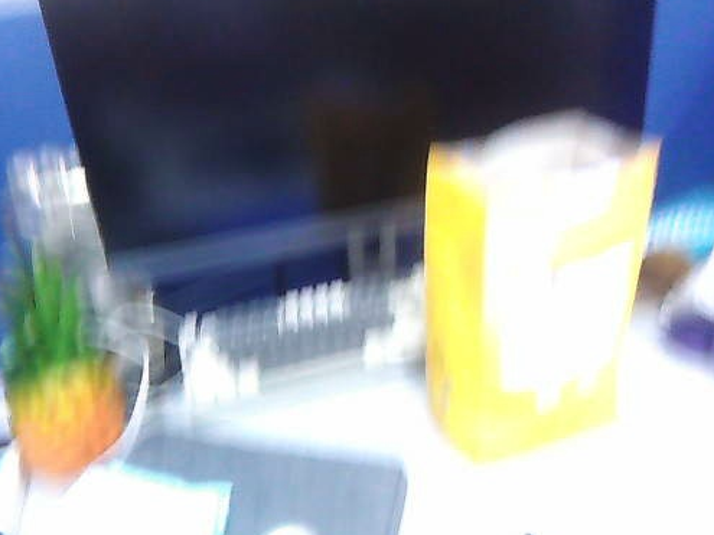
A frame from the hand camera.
Q1. If you measured the bag at (535, 292) with a tape, what would you get along its longest side?
A1. ~11.4 inches

Q2. How far does the camera sit from the bag at (535, 292)?
A2. ~19.4 inches

Q3. Across, is the bag at (535, 292) bigger than 3 inches?
A3. yes

